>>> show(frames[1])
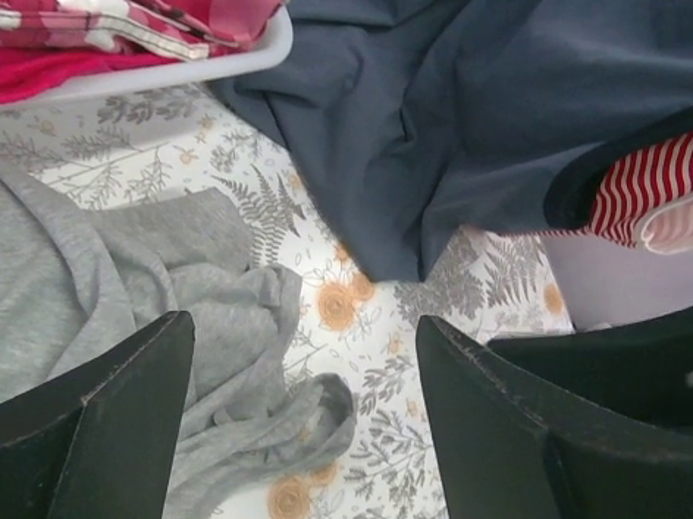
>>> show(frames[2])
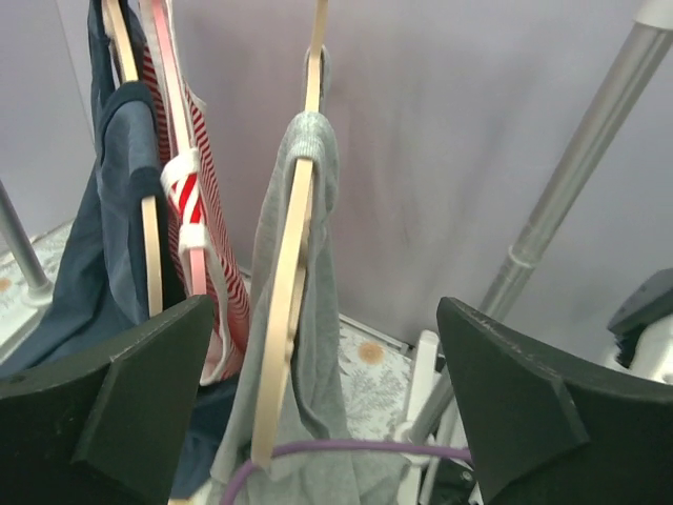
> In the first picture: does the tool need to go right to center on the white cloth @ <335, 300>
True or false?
true
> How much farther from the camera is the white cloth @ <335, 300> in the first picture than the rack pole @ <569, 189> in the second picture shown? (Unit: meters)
0.279m
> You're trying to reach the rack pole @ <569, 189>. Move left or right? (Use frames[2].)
right
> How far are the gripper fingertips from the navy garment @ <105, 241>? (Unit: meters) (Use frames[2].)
around 0.394m
